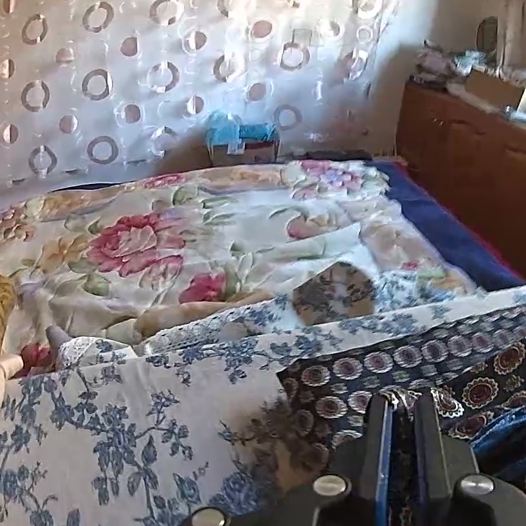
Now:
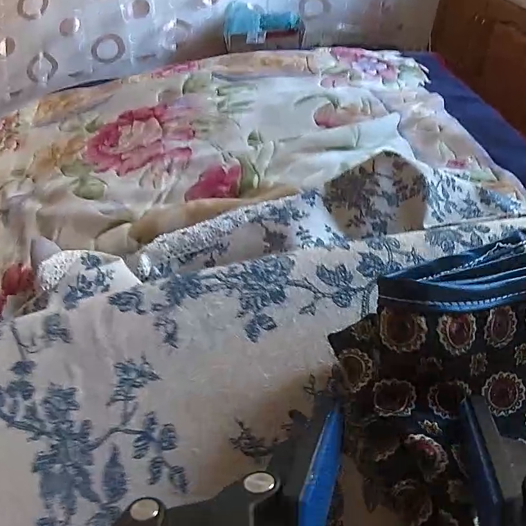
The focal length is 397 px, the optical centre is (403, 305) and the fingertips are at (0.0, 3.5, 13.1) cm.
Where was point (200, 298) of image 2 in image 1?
[203, 360]
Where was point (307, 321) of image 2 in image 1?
[264, 373]
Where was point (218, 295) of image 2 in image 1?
[214, 359]
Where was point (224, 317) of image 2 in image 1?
[217, 371]
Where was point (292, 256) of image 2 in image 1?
[259, 338]
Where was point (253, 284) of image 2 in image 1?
[233, 353]
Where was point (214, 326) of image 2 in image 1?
[212, 376]
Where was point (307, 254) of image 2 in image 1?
[269, 337]
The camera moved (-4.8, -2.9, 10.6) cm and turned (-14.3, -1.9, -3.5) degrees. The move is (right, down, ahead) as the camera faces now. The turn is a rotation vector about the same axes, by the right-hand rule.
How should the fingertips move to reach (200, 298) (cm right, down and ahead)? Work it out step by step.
Match in image 1: (203, 360)
Lens distortion: too large to triangulate
Depth ≈ 14.2 cm
Right of the camera ≈ -8.0 cm
Down from the camera ≈ -0.3 cm
Offset = (right, down, depth) − fingertips = (-8.0, -0.3, 14.2) − (0.0, 3.5, 13.1) = (-8.0, -3.8, 1.1) cm
If I closed now, would that point be between the fingertips? no
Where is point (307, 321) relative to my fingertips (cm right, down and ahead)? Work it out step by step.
Match in image 1: (264, 373)
Lens distortion: too large to triangulate
Depth ≈ 14.6 cm
Right of the camera = (x − centre x) × depth / focal length = (307 − 403) × 14.6 / 397 = -3.5 cm
Down from the camera = (y − centre y) × depth / focal length = (321 − 305) × 14.6 / 397 = 0.6 cm
Offset = (right, down, depth) − fingertips = (-3.5, 0.6, 14.6) − (0.0, 3.5, 13.1) = (-3.5, -2.9, 1.5) cm
If I closed now, would that point be between the fingertips? no
